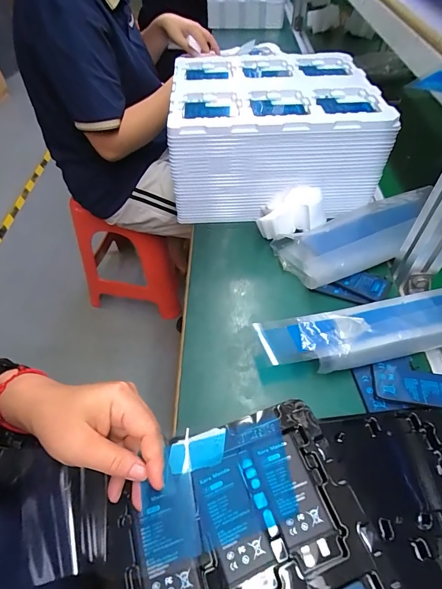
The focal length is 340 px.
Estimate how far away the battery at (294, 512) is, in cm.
30.3
